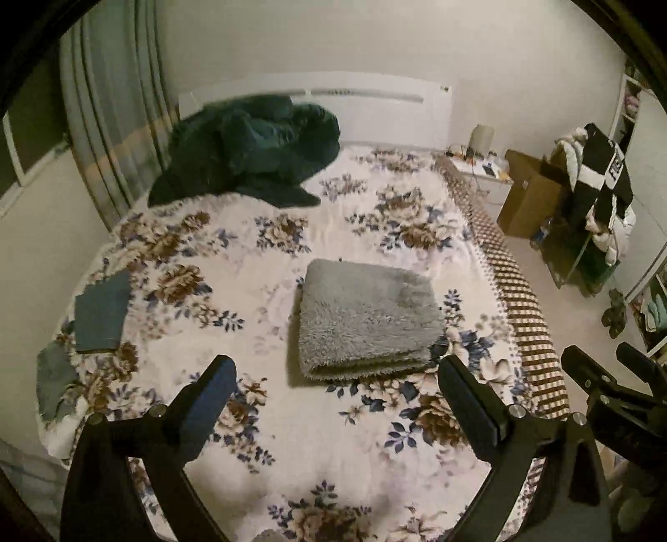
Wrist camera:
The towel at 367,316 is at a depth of 57.8 cm.
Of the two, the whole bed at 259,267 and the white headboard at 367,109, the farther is the white headboard.
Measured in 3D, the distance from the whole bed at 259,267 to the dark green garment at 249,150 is 66.5 cm.
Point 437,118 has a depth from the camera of 152.1 cm.
